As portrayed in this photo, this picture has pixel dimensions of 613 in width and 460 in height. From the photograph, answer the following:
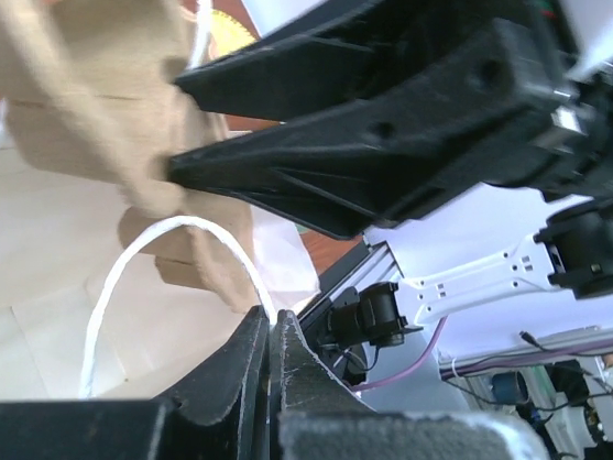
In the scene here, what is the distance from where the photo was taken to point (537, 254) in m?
0.466

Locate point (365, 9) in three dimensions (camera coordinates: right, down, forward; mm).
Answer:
(20, -75, 148)

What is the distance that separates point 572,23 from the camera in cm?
11.9

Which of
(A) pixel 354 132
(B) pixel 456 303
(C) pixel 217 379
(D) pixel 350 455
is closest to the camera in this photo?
(D) pixel 350 455

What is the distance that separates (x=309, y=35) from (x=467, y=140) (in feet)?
0.230

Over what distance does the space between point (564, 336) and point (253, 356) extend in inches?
33.94

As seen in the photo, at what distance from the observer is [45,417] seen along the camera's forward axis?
0.032 metres

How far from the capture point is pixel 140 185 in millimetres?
140

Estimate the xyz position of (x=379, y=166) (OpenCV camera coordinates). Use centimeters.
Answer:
(2.6, -2.3, 15.5)

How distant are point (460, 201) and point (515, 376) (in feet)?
1.703

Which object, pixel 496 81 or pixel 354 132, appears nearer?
pixel 496 81

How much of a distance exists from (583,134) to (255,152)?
12.4cm

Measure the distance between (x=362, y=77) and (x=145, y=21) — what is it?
0.289 ft

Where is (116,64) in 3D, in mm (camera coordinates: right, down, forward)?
(-73, -63, 162)

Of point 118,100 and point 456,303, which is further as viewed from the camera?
point 456,303

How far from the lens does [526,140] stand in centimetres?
12.5

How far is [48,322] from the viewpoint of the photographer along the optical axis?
0.361 metres

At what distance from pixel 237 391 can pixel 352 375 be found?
0.640 meters

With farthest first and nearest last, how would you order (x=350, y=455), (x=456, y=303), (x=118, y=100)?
(x=456, y=303) > (x=118, y=100) > (x=350, y=455)

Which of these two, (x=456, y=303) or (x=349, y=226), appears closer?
(x=349, y=226)

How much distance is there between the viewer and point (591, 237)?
43.0 cm

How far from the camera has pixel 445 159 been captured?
0.135 metres

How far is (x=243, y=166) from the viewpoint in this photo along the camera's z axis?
15.3 centimetres
